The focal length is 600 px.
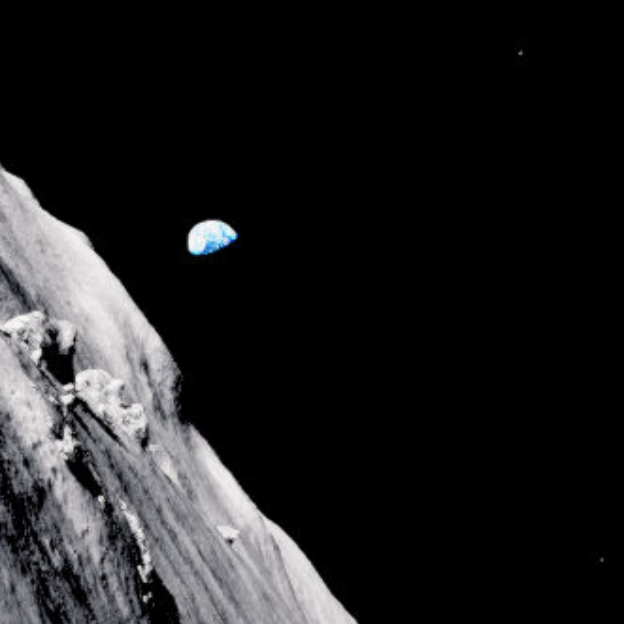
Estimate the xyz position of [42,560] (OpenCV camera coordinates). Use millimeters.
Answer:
(-8416, 7754, 17269)

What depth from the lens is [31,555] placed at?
16.4 m

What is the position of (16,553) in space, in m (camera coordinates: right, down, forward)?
(-8.12, 6.62, 15.06)

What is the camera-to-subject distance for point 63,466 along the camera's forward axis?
30.9 m

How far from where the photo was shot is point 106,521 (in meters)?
33.5

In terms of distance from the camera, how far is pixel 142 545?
128ft

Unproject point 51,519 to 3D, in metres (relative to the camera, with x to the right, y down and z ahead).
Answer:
(-10.87, 8.65, 23.21)

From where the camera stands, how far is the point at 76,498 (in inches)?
1175

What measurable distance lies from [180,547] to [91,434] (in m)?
21.6

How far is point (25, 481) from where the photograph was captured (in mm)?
22764

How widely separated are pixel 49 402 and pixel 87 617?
25058 mm

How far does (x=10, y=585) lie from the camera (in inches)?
501

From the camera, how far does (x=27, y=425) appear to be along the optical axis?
30.7m

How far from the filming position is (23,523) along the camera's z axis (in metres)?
18.4
